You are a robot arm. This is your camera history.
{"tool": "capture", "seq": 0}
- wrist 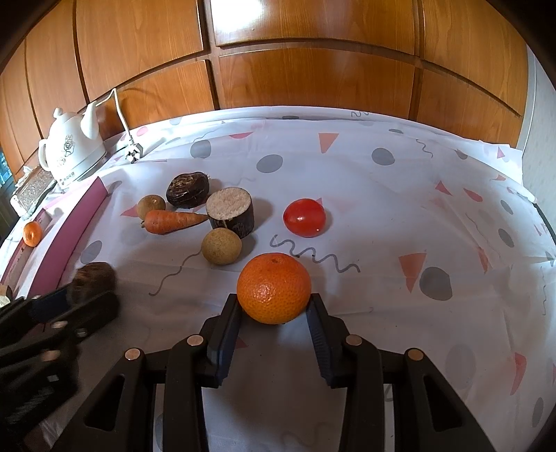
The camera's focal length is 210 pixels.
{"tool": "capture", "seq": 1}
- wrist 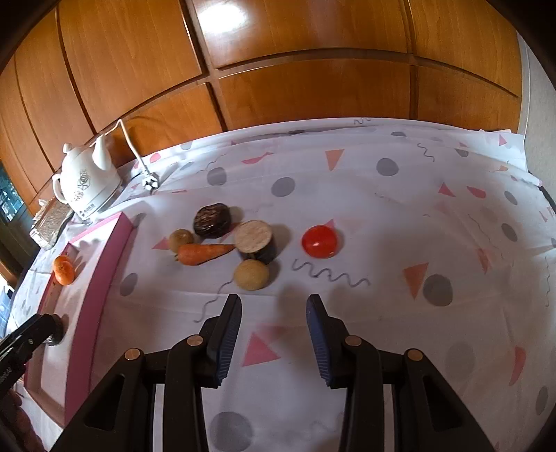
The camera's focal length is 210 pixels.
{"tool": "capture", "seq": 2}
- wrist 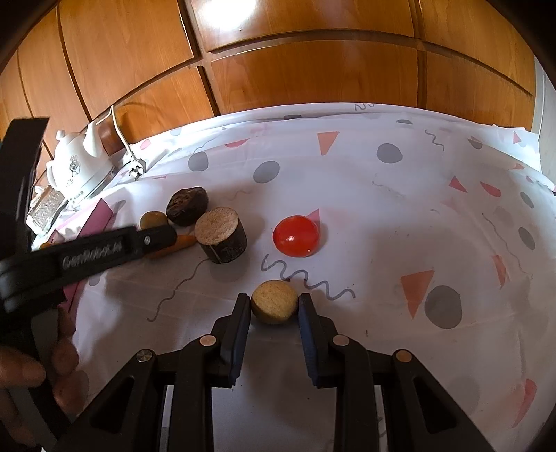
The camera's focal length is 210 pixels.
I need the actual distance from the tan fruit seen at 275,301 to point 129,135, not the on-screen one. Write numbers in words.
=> fifty-three centimetres
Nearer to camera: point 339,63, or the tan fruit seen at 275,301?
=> the tan fruit seen at 275,301
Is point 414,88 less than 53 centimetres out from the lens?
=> yes
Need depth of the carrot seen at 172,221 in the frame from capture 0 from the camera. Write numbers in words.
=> sixteen centimetres
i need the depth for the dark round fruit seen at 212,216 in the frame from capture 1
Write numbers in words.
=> twenty-one centimetres
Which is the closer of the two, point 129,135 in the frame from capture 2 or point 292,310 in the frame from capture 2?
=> point 292,310 in the frame from capture 2
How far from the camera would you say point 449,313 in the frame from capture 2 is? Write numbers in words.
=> nine centimetres
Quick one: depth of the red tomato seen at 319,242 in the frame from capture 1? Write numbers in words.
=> seventeen centimetres
